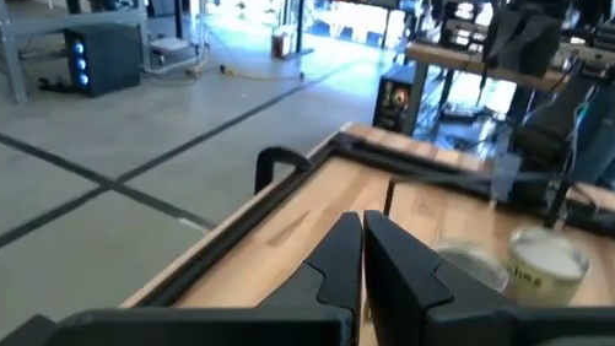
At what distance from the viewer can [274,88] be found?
3785 millimetres

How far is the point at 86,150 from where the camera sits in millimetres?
2492

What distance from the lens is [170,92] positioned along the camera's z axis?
3490 millimetres

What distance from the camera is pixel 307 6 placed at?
4.983m

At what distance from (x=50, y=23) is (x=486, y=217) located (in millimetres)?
3444

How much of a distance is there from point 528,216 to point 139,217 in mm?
1770

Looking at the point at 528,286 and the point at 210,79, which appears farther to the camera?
the point at 210,79

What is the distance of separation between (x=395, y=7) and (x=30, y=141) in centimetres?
355.6

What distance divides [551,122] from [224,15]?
5082 mm

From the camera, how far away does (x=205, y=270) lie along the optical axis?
49.1cm

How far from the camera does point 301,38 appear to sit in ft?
15.861

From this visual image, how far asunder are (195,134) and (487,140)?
208.0 centimetres

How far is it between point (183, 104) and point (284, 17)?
2.179m

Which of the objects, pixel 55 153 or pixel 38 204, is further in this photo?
pixel 55 153

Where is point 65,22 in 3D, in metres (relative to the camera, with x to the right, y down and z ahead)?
(-1.845, -1.150, 3.054)

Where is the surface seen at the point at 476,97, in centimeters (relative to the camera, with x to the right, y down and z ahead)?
(135.3, -60.2, 309.2)

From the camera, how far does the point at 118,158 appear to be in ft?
7.987

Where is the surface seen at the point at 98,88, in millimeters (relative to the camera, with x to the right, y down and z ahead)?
(-1682, -681, 3245)

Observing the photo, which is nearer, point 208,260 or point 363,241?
point 363,241

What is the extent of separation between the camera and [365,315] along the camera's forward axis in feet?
1.478

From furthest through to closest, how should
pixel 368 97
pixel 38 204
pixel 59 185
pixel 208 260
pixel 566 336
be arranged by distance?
pixel 368 97 → pixel 59 185 → pixel 38 204 → pixel 208 260 → pixel 566 336

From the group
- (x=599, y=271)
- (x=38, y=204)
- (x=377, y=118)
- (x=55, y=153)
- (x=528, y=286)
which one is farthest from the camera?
(x=377, y=118)

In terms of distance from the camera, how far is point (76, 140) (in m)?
2.592
